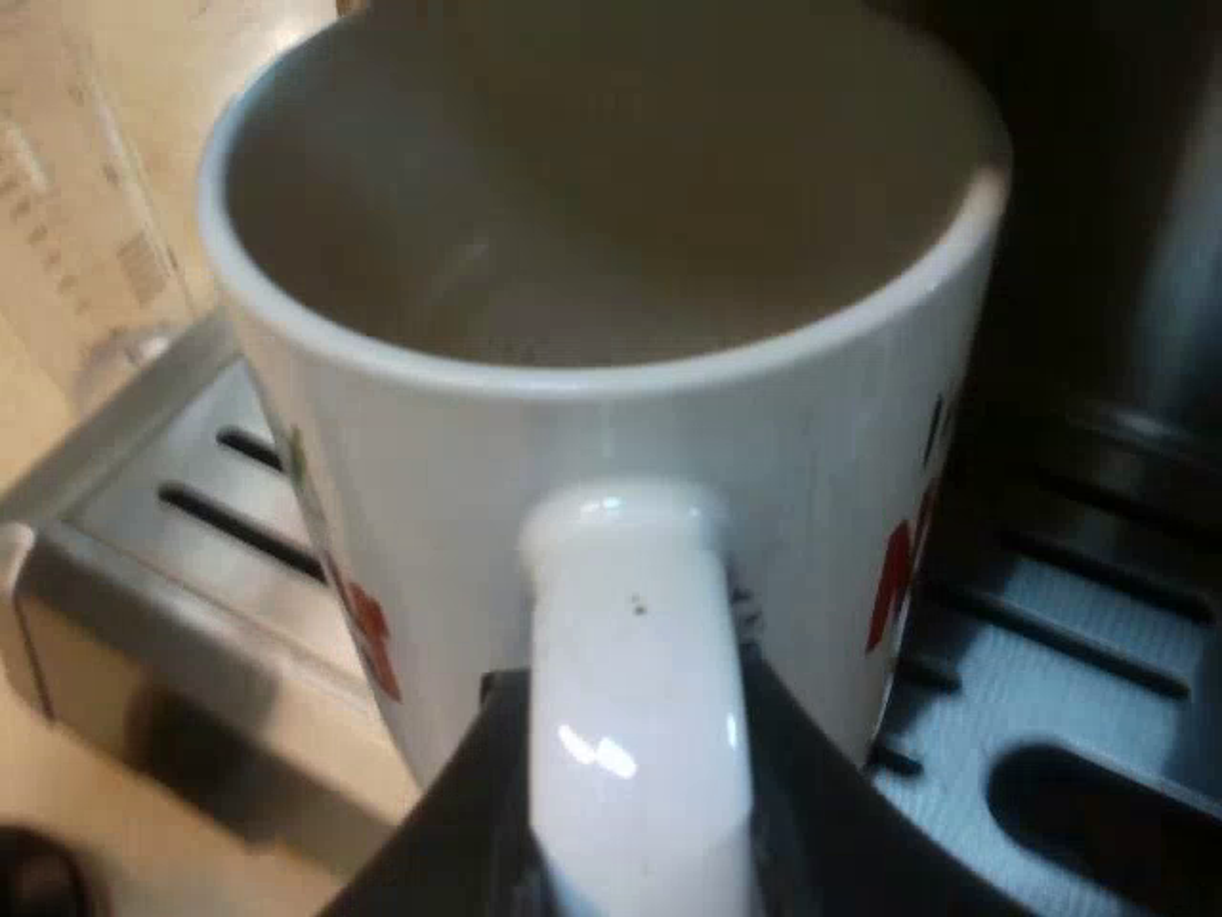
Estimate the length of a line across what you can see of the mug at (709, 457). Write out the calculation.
Physical span ≈ 7.3 cm
Edges: (283, 457), (942, 457)
Apparent span = 942 − 283 = 659 px
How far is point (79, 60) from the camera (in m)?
0.25
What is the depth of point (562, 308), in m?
0.18
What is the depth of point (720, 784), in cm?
8.7
